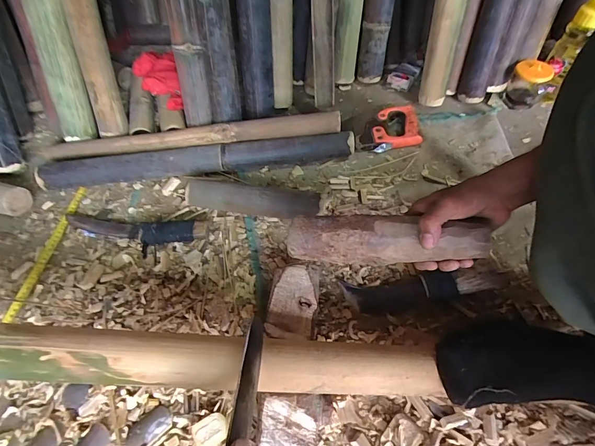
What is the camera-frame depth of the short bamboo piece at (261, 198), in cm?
62.4
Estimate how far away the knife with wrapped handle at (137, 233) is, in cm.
62.3
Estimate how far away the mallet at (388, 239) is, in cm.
42.4
